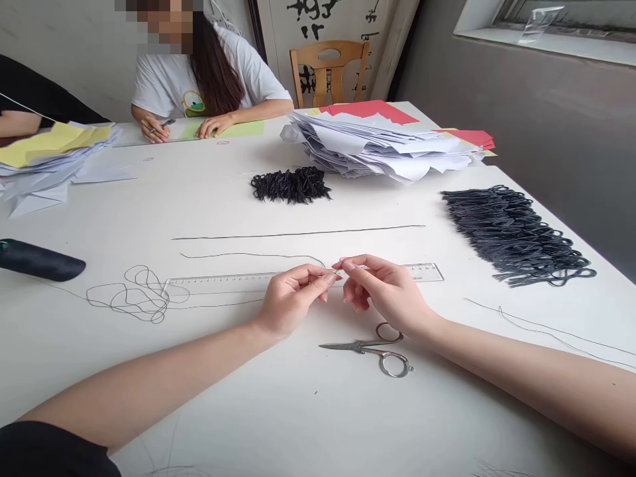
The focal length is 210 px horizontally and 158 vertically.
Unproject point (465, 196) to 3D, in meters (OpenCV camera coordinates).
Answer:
(0.276, -0.105, 0.423)

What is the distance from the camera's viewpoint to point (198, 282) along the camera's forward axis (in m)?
0.312

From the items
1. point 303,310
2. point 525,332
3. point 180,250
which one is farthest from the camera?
point 180,250

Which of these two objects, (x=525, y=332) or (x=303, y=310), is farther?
(x=525, y=332)

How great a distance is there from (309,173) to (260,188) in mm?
115

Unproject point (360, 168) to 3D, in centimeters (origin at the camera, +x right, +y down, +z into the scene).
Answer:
(8.2, -18.6, 42.9)

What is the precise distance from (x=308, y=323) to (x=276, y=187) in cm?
35.1

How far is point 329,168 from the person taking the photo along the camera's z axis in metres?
0.487

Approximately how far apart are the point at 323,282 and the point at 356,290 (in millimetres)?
42

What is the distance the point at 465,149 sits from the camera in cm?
51.5

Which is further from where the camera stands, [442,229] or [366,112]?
[366,112]

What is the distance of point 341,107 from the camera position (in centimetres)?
80.8

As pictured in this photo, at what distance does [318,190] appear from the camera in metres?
0.431

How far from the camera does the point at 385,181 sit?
472mm

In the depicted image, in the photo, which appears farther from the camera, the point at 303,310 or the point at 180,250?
the point at 180,250

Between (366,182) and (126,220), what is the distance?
521 mm

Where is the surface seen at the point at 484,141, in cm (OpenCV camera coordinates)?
(44.9, -35.1, 61.4)

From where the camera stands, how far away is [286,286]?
24.1 centimetres

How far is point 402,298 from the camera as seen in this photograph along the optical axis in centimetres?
21.6

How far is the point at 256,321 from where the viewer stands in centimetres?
22.5

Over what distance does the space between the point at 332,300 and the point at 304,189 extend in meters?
0.285

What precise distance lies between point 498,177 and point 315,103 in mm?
1280

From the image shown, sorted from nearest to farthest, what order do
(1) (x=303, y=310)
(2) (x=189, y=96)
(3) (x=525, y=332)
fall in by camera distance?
(1) (x=303, y=310)
(3) (x=525, y=332)
(2) (x=189, y=96)
